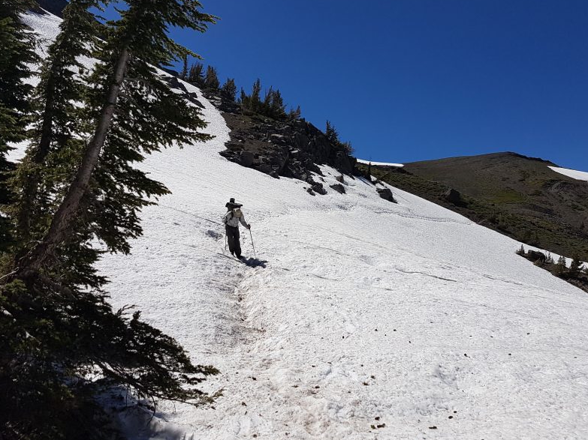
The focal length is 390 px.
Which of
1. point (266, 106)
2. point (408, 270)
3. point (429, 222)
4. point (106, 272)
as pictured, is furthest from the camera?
point (266, 106)

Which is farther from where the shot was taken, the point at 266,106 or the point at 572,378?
the point at 266,106

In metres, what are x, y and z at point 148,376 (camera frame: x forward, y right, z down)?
(6.32, -2.35, 2.54)

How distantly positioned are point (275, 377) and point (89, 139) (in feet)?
19.6

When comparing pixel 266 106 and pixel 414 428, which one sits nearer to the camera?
pixel 414 428

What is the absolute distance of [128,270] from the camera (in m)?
12.9

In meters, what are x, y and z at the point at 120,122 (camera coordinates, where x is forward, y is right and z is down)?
(6.51, -2.84, -1.60)

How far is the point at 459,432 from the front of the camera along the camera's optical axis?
649 cm

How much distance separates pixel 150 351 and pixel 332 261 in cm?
1103

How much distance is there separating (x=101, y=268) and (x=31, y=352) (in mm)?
7223

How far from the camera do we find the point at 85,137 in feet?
21.4

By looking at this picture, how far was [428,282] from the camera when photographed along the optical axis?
15390mm

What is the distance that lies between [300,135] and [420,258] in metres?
35.9

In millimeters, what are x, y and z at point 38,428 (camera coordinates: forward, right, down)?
(5689, -3694, 3029)

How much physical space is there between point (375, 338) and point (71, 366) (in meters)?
7.00

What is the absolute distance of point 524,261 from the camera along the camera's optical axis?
29.1m

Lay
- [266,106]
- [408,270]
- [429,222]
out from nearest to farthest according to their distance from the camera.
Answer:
1. [408,270]
2. [429,222]
3. [266,106]

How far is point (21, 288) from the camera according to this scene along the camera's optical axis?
558 centimetres

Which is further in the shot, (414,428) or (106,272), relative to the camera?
(106,272)

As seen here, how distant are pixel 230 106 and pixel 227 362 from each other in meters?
61.5

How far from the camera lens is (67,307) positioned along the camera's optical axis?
21.5ft

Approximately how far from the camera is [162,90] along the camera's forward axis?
6.49 metres

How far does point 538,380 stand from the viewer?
796 centimetres
